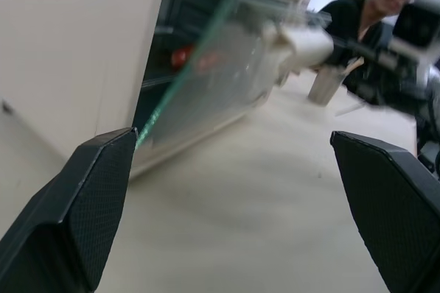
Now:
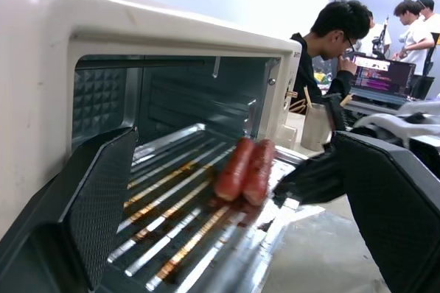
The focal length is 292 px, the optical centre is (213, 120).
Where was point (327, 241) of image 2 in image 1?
[310, 157]
